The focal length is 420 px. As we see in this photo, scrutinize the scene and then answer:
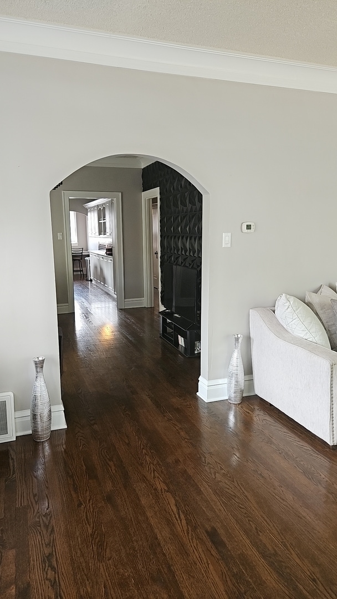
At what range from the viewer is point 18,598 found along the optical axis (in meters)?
1.66

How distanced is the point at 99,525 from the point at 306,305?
84.1 inches

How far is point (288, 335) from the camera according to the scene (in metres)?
3.12

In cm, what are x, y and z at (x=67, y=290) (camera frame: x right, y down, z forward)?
(-175, -15, 722)

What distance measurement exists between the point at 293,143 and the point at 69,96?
1.83m

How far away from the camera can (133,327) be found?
6.12 meters

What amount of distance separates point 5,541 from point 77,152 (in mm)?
2331

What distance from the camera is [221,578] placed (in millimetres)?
1728

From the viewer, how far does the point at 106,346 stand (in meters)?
5.14

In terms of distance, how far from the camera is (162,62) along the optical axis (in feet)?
9.64

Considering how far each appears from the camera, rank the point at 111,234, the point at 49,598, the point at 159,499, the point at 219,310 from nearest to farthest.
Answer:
the point at 49,598
the point at 159,499
the point at 219,310
the point at 111,234

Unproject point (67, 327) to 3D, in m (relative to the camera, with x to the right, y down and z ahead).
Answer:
(-1.49, 0.42, 6.16)

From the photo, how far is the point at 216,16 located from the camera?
8.14 feet

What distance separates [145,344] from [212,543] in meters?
3.40

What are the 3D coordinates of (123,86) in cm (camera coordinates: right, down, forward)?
(-32, -149, 290)

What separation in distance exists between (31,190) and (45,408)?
58.0 inches

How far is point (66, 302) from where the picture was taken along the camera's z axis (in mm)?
7227

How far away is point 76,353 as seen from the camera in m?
4.89

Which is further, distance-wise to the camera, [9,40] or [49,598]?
[9,40]

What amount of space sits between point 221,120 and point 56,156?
4.26ft

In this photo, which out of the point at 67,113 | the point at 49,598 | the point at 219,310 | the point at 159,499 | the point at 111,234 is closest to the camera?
the point at 49,598

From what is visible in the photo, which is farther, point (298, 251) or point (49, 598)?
point (298, 251)

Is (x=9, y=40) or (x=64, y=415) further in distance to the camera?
(x=64, y=415)
